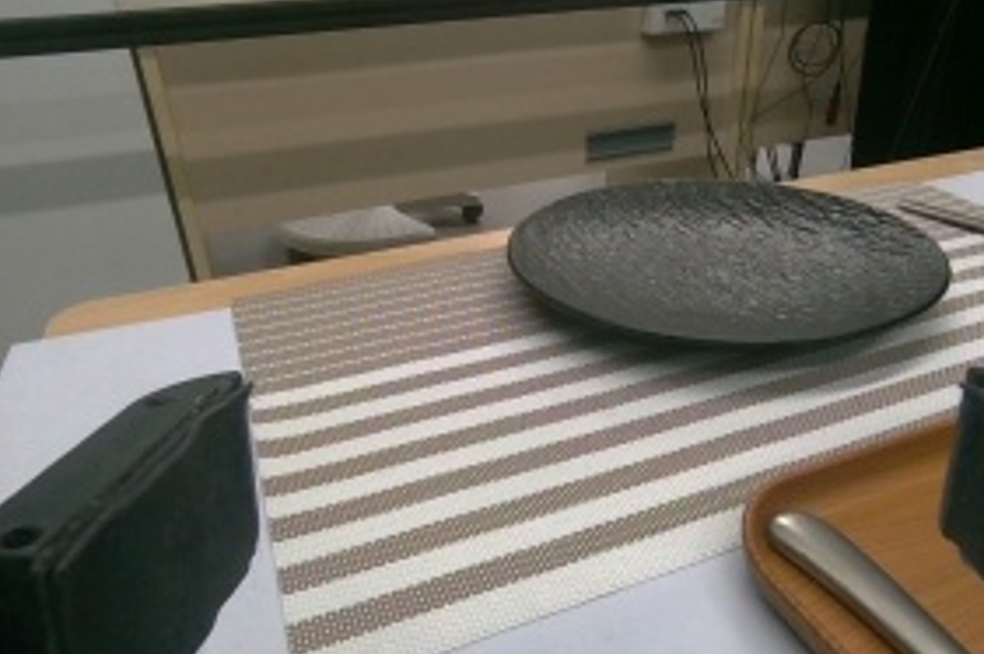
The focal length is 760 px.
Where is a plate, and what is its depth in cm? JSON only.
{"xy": [726, 260], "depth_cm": 39.0}
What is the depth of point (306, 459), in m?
0.266
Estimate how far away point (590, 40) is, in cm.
144.7
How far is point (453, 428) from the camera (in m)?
0.281
